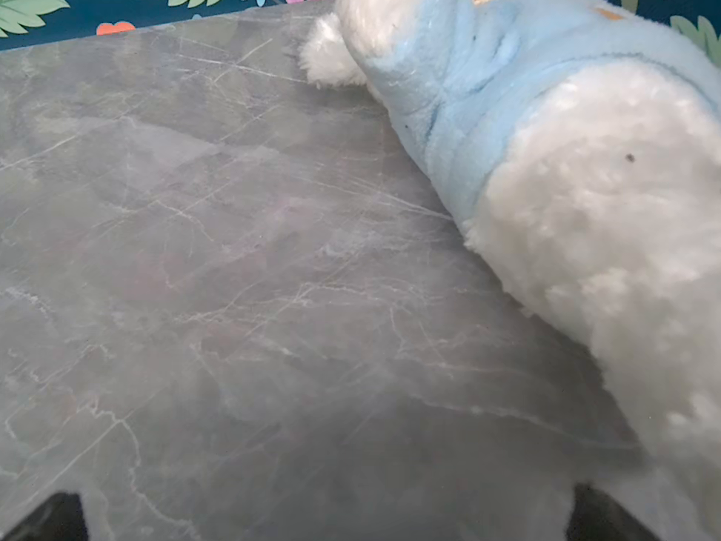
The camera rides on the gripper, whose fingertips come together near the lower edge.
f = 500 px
Measured at the fingertips, my distance to the white plush bear at pixel [656, 265] is four inches.
